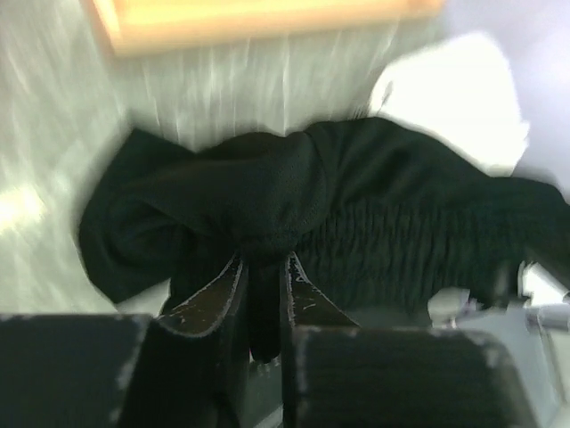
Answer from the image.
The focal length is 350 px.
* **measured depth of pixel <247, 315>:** 111 millimetres
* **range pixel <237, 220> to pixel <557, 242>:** 170 millimetres
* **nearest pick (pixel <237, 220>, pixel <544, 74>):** Pixel <237, 220>
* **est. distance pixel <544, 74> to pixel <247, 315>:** 753 millimetres
